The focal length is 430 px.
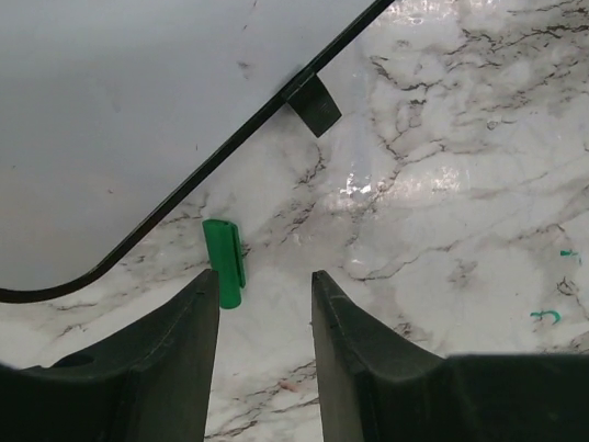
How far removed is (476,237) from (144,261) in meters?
0.16

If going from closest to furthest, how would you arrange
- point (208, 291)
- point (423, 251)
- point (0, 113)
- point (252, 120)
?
point (0, 113), point (208, 291), point (252, 120), point (423, 251)

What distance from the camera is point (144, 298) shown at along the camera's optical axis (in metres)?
0.20

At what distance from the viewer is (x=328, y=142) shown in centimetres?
18.7

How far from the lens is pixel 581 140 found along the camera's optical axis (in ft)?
0.67

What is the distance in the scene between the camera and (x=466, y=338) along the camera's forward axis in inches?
9.09

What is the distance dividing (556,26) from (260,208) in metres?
0.15

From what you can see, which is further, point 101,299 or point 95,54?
point 101,299

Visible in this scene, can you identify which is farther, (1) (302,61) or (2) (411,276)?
(2) (411,276)

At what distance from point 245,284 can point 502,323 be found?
140 mm

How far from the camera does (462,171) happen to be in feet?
0.66

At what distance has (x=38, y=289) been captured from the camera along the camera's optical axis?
145 millimetres

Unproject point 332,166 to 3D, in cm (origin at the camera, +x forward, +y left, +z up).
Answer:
(19.0, -1.7, 2.4)

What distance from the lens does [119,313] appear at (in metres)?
0.20

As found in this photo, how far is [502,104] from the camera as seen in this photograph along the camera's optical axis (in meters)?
0.19

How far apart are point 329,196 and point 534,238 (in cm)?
10.8

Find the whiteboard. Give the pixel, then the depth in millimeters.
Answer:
(94, 88), 109 millimeters

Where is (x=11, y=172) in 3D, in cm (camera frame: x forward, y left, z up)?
(11.2, 7.5, 1.3)
